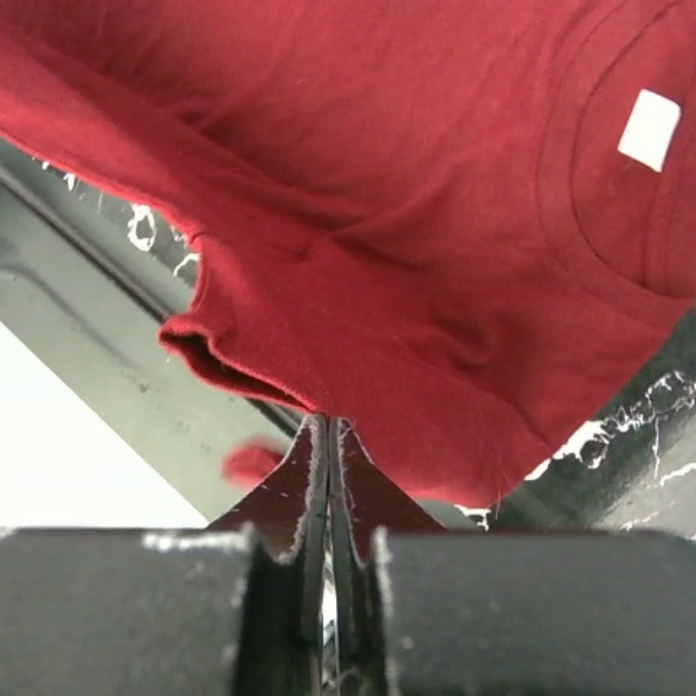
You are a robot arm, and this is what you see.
The maroon cloth located at (442, 267) lies at roughly 36.0 centimeters from the camera.
The white tag located at (656, 115) lies at roughly 29.3 centimeters from the camera.
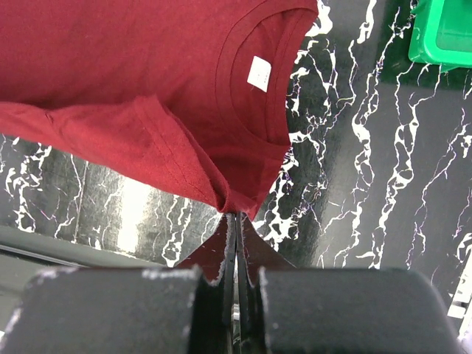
The white tag located at (259, 73) lies at roughly 34.5 centimeters from the camera.
The maroon t-shirt located at (133, 86) lies at roughly 35.6 centimeters from the camera.
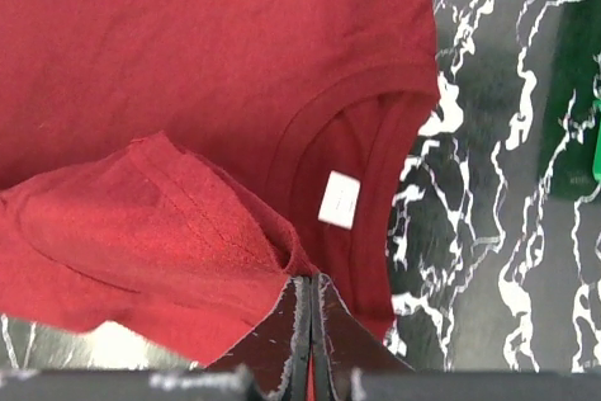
The cloth located at (266, 38) lies at roughly 34.2 centimeters from the camera.
The white tag located at (337, 210) lies at roughly 34.4 centimeters from the camera.
